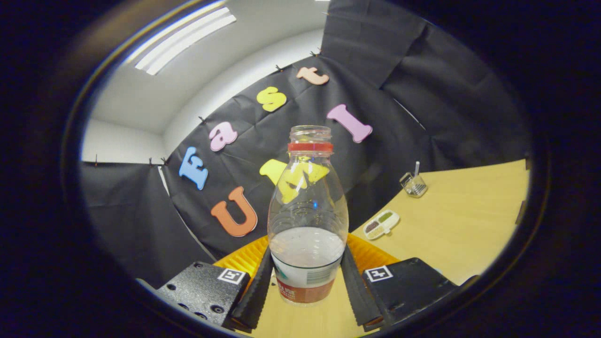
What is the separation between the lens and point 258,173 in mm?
904

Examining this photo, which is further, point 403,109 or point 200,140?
point 200,140

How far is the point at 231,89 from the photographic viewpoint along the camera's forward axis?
1.072 m

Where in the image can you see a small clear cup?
[413,184]

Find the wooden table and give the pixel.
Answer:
[469,225]

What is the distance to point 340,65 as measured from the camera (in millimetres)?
936

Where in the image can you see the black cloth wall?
[141, 220]

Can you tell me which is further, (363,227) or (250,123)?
(250,123)

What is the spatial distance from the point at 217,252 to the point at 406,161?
141.8 cm

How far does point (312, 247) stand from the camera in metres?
0.089

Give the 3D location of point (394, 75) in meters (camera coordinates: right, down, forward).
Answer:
(0.595, -0.755, 0.673)

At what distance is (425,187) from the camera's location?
19.81 inches

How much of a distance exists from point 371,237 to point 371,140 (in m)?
0.631

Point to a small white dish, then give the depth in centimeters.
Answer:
(381, 224), 56.3 centimeters

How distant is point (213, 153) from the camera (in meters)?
0.970

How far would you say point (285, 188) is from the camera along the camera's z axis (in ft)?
0.321

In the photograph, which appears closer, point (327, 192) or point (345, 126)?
point (327, 192)

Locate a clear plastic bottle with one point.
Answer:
(307,211)

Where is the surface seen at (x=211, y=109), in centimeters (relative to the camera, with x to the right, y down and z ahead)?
(-82.6, -66.2, 105.9)

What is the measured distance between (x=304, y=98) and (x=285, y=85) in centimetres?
24.2

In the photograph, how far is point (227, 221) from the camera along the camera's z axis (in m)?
0.857

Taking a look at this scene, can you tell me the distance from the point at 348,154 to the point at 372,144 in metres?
0.172
